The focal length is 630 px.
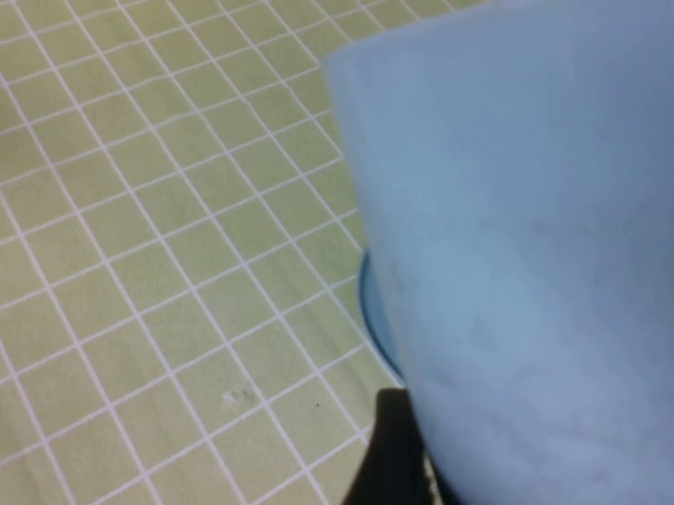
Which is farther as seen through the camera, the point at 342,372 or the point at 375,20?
the point at 375,20

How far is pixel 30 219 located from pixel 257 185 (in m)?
0.17

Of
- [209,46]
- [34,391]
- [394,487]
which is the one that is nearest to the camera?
[394,487]

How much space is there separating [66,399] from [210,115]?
0.869ft

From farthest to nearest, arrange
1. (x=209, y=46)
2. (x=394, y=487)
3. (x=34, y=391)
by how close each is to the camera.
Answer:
(x=209, y=46), (x=34, y=391), (x=394, y=487)

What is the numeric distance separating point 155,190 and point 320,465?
0.800ft

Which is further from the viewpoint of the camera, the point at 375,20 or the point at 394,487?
the point at 375,20

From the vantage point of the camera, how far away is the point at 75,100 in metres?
0.54

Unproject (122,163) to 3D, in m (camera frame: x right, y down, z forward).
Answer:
(-0.163, -0.077, 0.505)

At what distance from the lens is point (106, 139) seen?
51.7 cm

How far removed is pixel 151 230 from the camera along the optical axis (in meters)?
0.47

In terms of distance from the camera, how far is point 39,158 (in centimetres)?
50.2

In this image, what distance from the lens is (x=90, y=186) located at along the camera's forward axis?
490 mm

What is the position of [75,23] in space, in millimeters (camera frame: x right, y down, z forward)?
(-233, -219, 591)

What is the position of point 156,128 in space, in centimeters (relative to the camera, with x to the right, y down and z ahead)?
(-14.2, -10.9, 52.9)

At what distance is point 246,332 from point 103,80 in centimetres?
27.6

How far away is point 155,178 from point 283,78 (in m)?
0.16

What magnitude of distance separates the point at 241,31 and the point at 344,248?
0.27m

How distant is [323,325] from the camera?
44.1 cm

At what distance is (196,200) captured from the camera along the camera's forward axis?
492 mm

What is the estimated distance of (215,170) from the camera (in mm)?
511

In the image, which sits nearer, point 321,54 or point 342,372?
point 342,372

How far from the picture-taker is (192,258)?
0.46 meters
